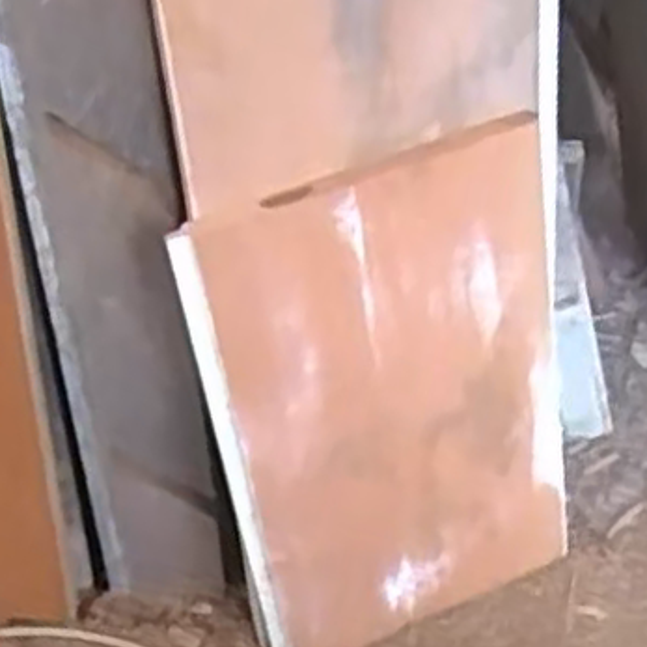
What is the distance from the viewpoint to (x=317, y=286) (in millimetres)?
1116

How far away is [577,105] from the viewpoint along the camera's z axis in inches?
73.74

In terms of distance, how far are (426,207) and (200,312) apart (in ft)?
0.734

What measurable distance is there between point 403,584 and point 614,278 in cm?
63.7

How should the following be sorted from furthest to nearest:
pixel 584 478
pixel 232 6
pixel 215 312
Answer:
pixel 584 478 → pixel 215 312 → pixel 232 6

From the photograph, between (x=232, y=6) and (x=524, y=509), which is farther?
(x=524, y=509)

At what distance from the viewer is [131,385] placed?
3.981 feet

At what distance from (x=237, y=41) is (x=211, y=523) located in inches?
23.13

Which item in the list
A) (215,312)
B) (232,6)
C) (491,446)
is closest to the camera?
(232,6)

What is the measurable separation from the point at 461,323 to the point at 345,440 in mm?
160

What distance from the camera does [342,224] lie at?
3.592 ft

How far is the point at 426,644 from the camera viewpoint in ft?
4.514

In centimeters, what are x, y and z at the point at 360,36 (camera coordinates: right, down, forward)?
(3.1, -23.8, 101.5)

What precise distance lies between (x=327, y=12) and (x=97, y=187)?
0.826 ft

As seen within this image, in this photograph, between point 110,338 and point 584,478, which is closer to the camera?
point 110,338

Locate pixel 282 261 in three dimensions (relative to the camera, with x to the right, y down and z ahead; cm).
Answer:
(-3.6, -5.5, 109.0)

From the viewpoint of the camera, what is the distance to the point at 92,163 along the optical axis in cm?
105.4

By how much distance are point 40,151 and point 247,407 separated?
300mm

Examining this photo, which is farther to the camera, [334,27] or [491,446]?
[491,446]

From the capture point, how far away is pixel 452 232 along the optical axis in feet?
3.729

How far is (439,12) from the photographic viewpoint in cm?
102.7

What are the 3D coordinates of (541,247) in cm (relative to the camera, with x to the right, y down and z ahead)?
(21.1, -7.4, 119.2)

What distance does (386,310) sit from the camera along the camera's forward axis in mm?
1156
